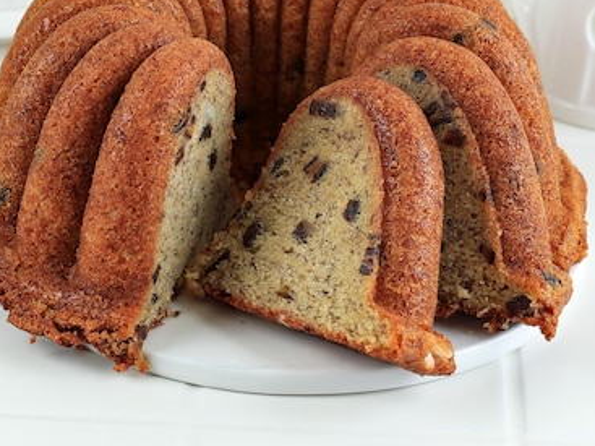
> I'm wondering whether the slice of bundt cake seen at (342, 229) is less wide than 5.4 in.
Yes.
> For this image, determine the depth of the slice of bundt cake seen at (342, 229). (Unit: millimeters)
862 mm.
